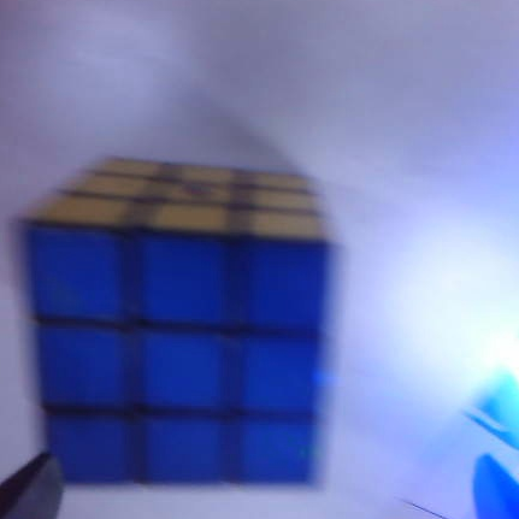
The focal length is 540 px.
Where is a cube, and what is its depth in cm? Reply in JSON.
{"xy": [177, 277], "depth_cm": 10.3}
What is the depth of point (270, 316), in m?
0.11
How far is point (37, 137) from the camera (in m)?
0.15
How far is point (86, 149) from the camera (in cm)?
14.9
